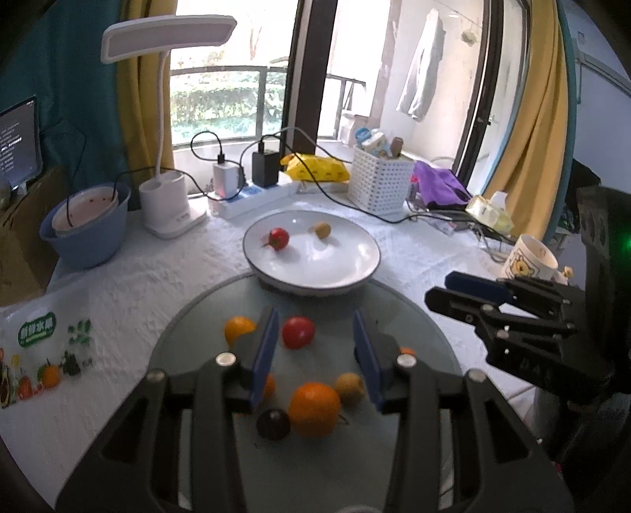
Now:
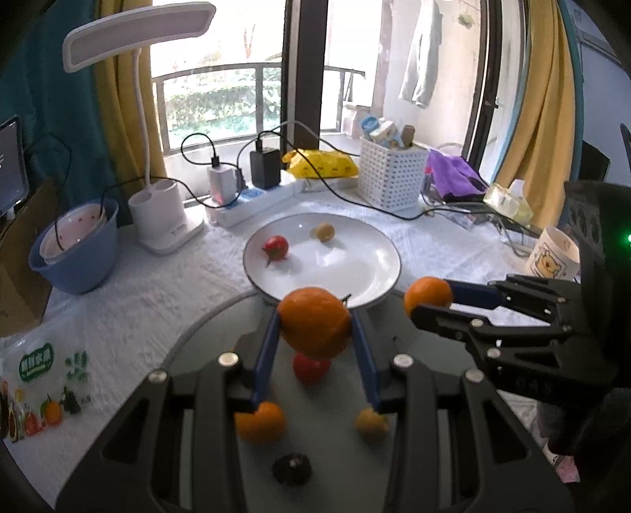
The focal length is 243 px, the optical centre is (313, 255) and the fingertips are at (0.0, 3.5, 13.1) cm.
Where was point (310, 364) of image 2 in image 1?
[296, 333]
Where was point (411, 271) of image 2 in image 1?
[390, 267]
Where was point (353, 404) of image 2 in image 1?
[334, 371]
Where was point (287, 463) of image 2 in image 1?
[268, 416]
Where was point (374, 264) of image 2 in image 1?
[358, 258]
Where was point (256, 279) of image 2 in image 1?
[257, 264]
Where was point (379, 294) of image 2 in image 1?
[356, 281]
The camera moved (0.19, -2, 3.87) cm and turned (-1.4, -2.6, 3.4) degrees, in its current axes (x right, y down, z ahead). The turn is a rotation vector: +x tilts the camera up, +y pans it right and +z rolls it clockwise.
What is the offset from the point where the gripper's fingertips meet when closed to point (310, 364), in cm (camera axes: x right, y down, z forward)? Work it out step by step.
Same point in image 1: (296, 333)
Lens distortion: too large to triangulate
Depth by eye ≈ 17.1 cm
Right of the camera ≈ -0.2 cm
Down from the camera ≈ 8.2 cm
From the fingertips = (right, down, depth) - fingertips = (-0.2, 8.2, 17.1) - (0.0, 3.5, 13.1) = (-0.2, 4.7, 4.0) cm
Is that point where the fingertips would close? no
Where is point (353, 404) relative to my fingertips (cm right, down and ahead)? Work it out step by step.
Same point in image 1: (334, 371)
Lens distortion: too large to triangulate
Depth by eye ≈ 16.7 cm
Right of the camera ≈ 3.3 cm
Down from the camera ≈ 12.0 cm
From the fingertips = (right, down, depth) - fingertips = (3.3, 12.0, 16.7) - (0.0, 3.5, 13.1) = (3.3, 8.5, 3.6) cm
Is that point where the fingertips would close? no
